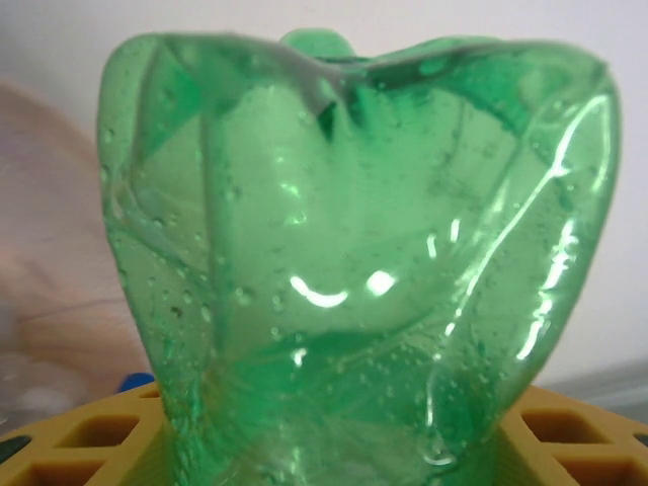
the spot at pixel (94, 47) or the spot at pixel (125, 341) farther away: the spot at pixel (94, 47)
deeper object, the spot at pixel (117, 368) vs the spot at pixel (630, 302): the spot at pixel (630, 302)
closer to camera (the spot at pixel (614, 404) vs the spot at pixel (539, 400)): the spot at pixel (539, 400)
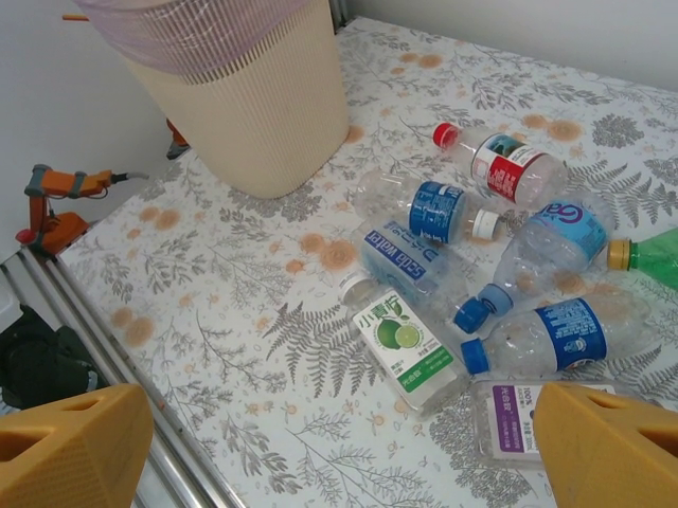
the spot at pixel (289, 414) or the spot at pixel (450, 61) farther away: the spot at pixel (450, 61)
deeper object, the spot at pixel (582, 292) vs the spot at pixel (588, 320): the spot at pixel (582, 292)
closer to camera (the spot at pixel (525, 266) vs the spot at pixel (177, 173)): the spot at pixel (525, 266)
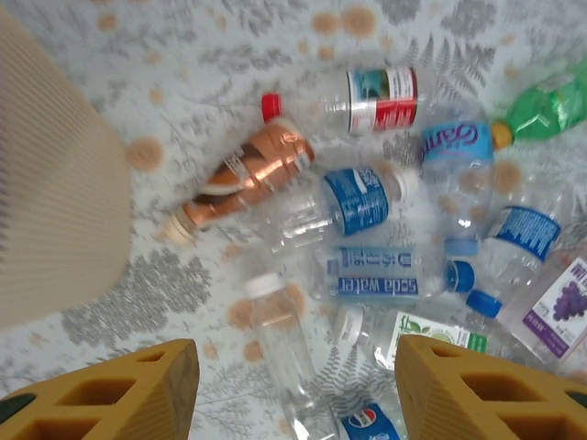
the spot at pixel (175, 415) or the spot at pixel (204, 299) farther away: the spot at pixel (204, 299)
deeper object, the spot at pixel (442, 405) vs the spot at pixel (168, 32): the spot at pixel (168, 32)
